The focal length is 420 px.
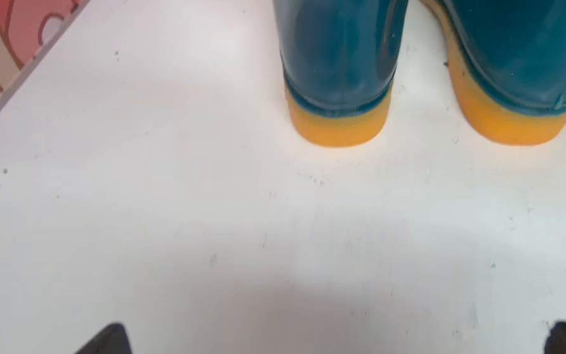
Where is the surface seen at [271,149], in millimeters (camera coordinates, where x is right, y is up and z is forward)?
(-5, 15, 235)

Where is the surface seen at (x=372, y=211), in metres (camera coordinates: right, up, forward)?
(0.045, -0.015, 0.208)

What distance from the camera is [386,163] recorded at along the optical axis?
8.66 inches

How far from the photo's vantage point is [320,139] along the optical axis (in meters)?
0.22

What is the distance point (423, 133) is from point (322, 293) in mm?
97

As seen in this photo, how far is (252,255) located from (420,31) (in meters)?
0.17

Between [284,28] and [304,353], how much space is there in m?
0.13

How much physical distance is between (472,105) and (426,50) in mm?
62

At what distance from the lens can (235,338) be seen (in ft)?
0.62

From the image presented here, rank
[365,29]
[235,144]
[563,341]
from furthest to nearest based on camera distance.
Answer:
[235,144], [365,29], [563,341]

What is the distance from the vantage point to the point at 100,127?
0.26 m

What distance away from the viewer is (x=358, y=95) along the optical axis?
19.5cm

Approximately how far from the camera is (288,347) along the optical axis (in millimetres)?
184

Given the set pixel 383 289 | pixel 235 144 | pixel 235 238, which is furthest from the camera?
pixel 235 144

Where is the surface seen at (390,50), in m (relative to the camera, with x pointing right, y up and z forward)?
(0.050, 0.055, 0.186)

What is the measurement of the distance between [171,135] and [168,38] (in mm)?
84

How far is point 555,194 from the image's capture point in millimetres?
197

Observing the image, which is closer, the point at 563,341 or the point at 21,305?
the point at 563,341

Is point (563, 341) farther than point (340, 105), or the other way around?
point (340, 105)

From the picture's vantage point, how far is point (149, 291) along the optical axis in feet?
0.68

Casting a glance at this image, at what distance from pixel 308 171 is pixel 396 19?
0.09m

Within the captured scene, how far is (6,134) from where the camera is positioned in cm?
27.0

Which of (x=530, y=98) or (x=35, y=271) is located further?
(x=35, y=271)
